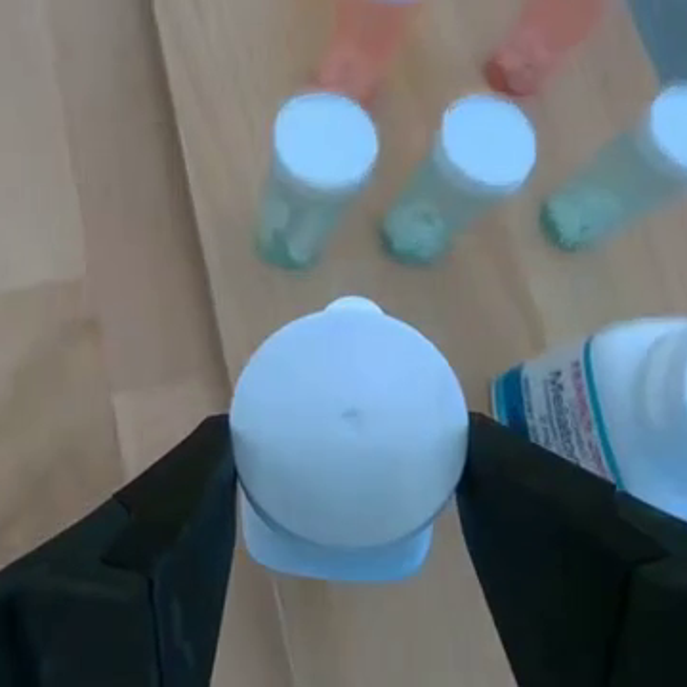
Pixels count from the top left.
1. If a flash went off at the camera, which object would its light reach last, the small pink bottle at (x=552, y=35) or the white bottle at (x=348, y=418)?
the small pink bottle
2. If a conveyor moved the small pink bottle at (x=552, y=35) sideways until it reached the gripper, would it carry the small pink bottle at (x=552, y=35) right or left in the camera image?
left
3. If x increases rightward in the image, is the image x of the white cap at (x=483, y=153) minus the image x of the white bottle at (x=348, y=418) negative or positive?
positive
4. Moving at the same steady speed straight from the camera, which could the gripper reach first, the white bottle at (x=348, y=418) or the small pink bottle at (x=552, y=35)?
the white bottle
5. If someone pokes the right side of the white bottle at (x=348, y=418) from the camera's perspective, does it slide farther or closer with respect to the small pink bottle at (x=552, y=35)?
farther
